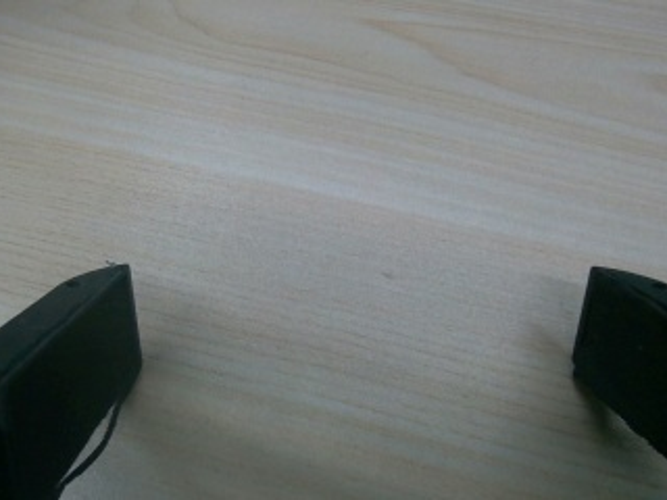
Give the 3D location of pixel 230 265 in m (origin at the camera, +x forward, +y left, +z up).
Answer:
(0.109, 0.025, -0.004)

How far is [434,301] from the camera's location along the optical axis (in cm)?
10.7

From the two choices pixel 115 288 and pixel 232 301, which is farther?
pixel 232 301

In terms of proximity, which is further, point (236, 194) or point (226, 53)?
point (226, 53)

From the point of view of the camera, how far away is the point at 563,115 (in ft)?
0.444

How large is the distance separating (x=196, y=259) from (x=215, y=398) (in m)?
0.034

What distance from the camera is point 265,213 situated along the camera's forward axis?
0.382 feet

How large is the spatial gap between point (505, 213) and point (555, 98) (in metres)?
0.047

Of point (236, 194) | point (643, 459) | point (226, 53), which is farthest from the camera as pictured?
point (226, 53)

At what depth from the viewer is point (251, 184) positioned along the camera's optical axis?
121 millimetres

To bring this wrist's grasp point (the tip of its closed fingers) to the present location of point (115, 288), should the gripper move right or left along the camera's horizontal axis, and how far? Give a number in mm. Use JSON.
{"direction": "left", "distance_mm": 40}

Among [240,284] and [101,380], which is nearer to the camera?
[101,380]

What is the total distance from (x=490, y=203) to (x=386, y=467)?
7.0 centimetres

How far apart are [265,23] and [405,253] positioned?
95 millimetres

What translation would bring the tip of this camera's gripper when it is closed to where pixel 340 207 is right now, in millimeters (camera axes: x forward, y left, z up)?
(6, 3, 20)

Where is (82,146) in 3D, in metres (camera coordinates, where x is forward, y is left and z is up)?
(0.124, 0.071, 0.029)

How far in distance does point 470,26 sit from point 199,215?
0.110m

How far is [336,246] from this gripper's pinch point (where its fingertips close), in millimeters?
10

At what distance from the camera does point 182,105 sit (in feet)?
0.436

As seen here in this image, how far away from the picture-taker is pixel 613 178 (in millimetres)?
126

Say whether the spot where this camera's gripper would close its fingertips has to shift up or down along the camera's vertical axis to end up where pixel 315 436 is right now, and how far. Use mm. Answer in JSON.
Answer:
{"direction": "down", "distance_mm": 30}

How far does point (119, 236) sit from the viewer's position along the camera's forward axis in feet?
0.367

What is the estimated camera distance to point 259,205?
0.385 ft

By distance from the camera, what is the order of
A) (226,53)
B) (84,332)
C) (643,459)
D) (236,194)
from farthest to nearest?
(226,53), (236,194), (643,459), (84,332)

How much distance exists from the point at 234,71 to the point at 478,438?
0.121 meters

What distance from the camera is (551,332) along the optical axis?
0.105 metres

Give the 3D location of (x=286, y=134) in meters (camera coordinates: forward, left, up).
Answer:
(0.129, 0.014, 0.033)
